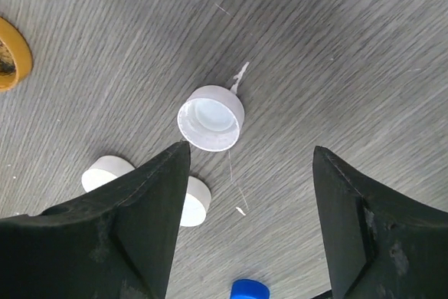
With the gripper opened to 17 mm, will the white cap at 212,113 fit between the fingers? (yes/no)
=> No.
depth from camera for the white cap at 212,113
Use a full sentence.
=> In this image, the depth of the white cap at 212,113 is roughly 6.5 in.
